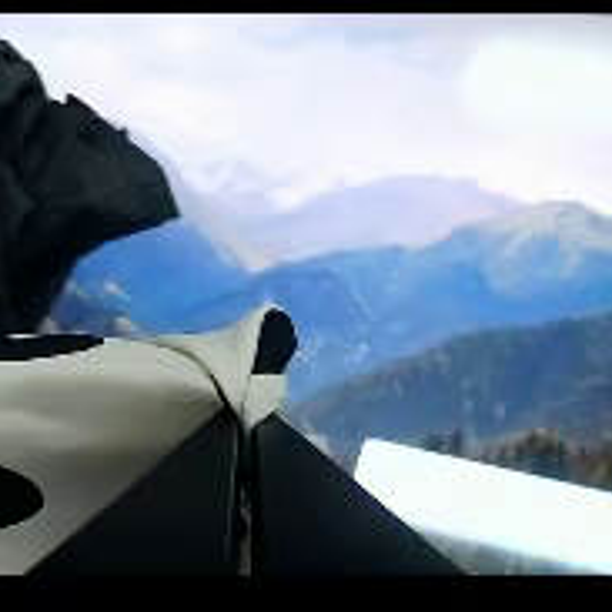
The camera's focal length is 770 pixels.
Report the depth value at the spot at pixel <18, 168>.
675 mm

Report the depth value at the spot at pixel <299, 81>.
867 mm

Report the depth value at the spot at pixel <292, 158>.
801 mm

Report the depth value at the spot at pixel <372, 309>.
688 mm

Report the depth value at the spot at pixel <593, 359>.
646 mm

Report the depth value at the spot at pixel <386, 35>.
903 mm

